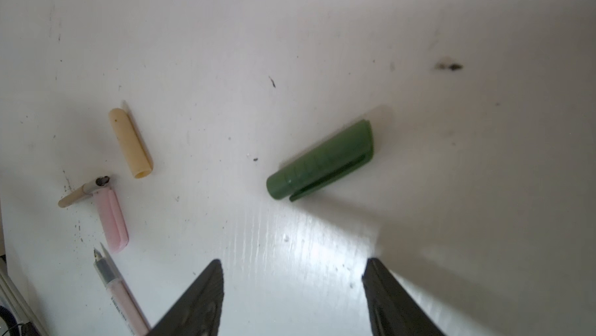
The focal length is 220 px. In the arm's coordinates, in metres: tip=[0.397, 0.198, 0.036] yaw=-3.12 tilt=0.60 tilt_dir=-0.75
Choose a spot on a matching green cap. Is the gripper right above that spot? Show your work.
Matching green cap: at (319, 160)
Spot straight below the gripper: (315, 243)
Error right in the picture ≈ 0.006 m
Error up in the picture ≈ 0.043 m
Picture right, in the arm's axes = (cos(yaw), sin(yaw)) = (cos(-3.12), sin(-3.12)) = (-1.000, -0.022)
Picture up, in the arm's axes = (-sin(yaw), cos(yaw)) = (0.022, -1.000)
Move = error right · picture right + error up · picture up = 0.006 · (-1.000, -0.022) + 0.043 · (0.022, -1.000) = (-0.005, -0.043) m
New position = tip + move = (0.397, 0.198) + (-0.005, -0.043) = (0.392, 0.155) m
Length of the move = √((-0.005)² + (-0.043)²) = 0.043 m
Lined up (within 0.02 m)? 0.043 ≥ 0.02, so no
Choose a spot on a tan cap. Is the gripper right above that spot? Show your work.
Tan cap: at (130, 142)
Spot straight below the gripper: (315, 243)
Error right in the picture ≈ -0.153 m
Error up in the picture ≈ 0.047 m
Picture right, in the arm's axes = (cos(yaw), sin(yaw)) = (cos(-3.12), sin(-3.12)) = (-1.000, -0.022)
Picture up, in the arm's axes = (-sin(yaw), cos(yaw)) = (0.022, -1.000)
Move = error right · picture right + error up · picture up = -0.153 · (-1.000, -0.022) + 0.047 · (0.022, -1.000) = (0.154, -0.044) m
New position = tip + move = (0.397, 0.198) + (0.154, -0.044) = (0.551, 0.154) m
Length of the move = √(0.154² + (-0.044)²) = 0.160 m
Lined up (within 0.02 m)? 0.160 ≥ 0.02, so no
